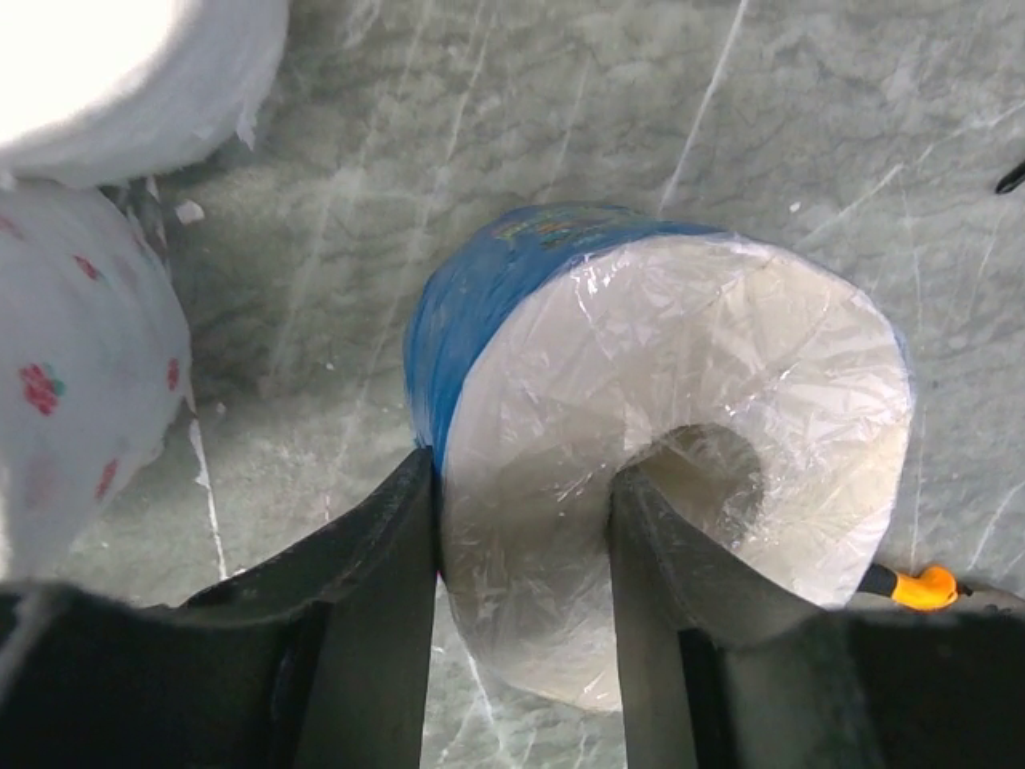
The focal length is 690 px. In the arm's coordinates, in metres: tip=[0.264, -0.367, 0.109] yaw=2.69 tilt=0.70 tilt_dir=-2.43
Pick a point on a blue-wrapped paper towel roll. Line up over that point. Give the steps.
Blue-wrapped paper towel roll: at (670, 434)
Where the gripper would land: (533, 469)
Error right in the picture ≈ 0.025 m
Error up in the picture ≈ 0.011 m
Picture right, in the arm's axes = (cos(yaw), sin(yaw)) = (cos(2.69), sin(2.69)) = (-0.900, 0.436)
Picture up, in the arm's axes = (-sin(yaw), cos(yaw)) = (-0.436, -0.900)
Move = error right * picture right + error up * picture up = 0.025 * (-0.900, 0.436) + 0.011 * (-0.436, -0.900) = (-0.027, 0.001) m
Target = tip + move = (0.264, -0.367) + (-0.027, 0.001) = (0.237, -0.366) m
Distance to move = sqrt((-0.027)^2 + 0.001^2) = 0.027 m
Lined up to begin with (within 0.02 m)? 0.027 >= 0.02, so no
